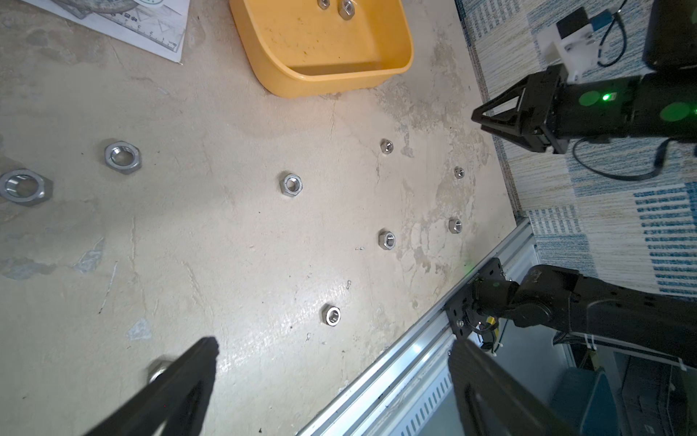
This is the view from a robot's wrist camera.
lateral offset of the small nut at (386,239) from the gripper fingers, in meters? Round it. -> right by 0.07 m
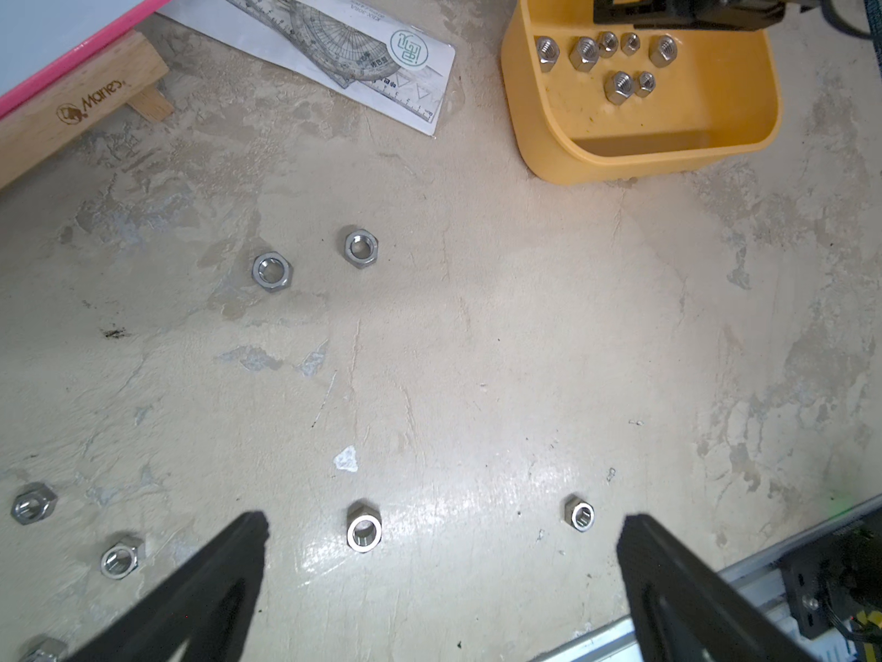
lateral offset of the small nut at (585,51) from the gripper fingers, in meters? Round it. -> right by 0.12 m
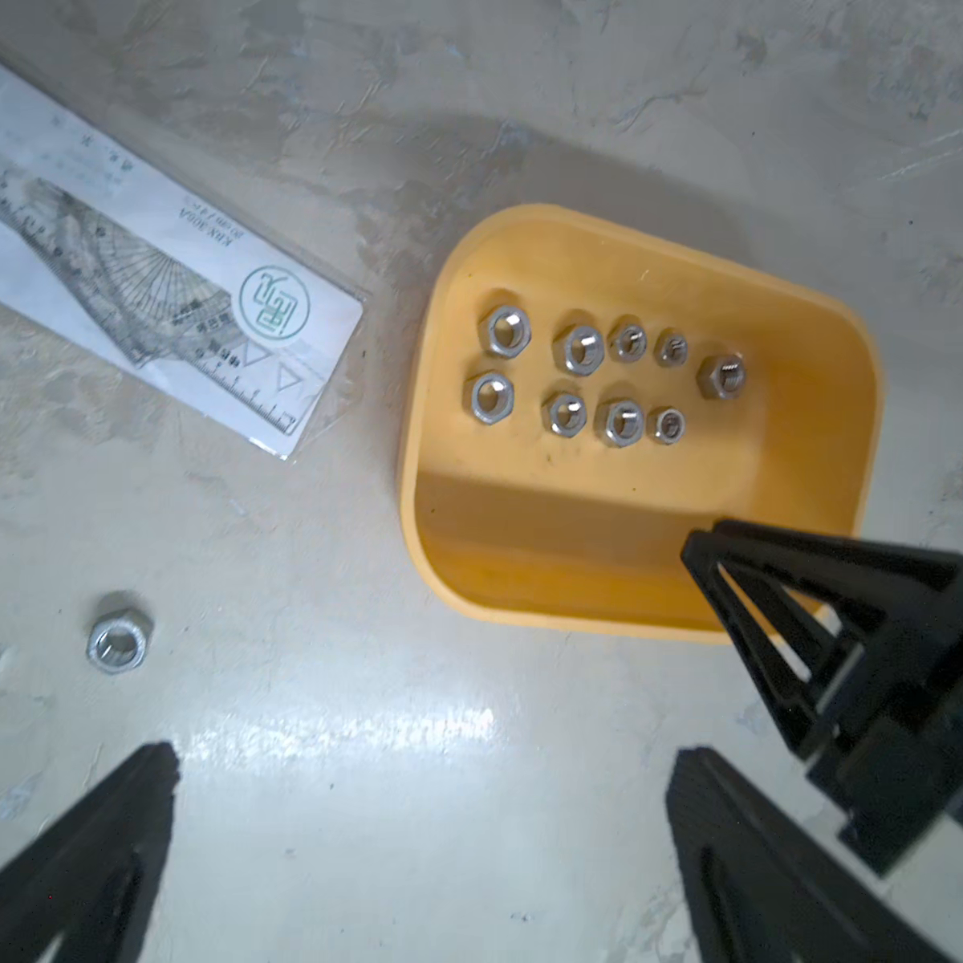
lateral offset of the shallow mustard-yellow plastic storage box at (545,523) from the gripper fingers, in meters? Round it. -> right by 0.06 m
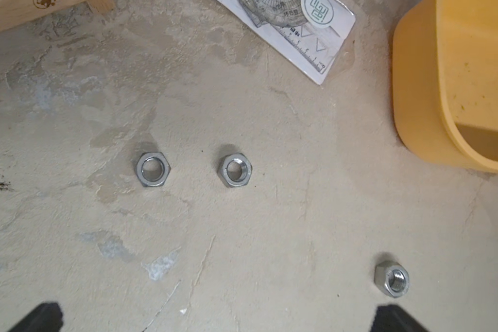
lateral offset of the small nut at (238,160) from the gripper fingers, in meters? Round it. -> right by 0.01 m
